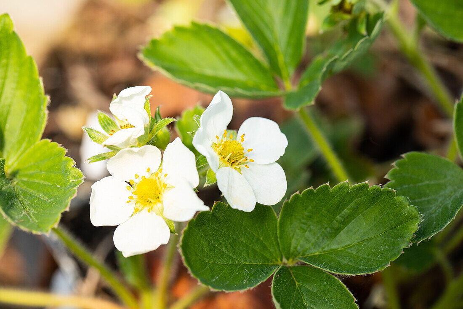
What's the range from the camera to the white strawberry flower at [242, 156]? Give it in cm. Approx. 15.4 cm
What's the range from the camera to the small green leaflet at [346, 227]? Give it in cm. Approx. 15.2 cm
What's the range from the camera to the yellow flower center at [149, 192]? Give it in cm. Approx. 14.5 cm
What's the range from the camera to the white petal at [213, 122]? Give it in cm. Approx. 14.9 cm
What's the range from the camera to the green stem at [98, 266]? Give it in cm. Approx. 18.6 cm
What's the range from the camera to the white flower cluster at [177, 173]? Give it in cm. Approx. 14.1 cm
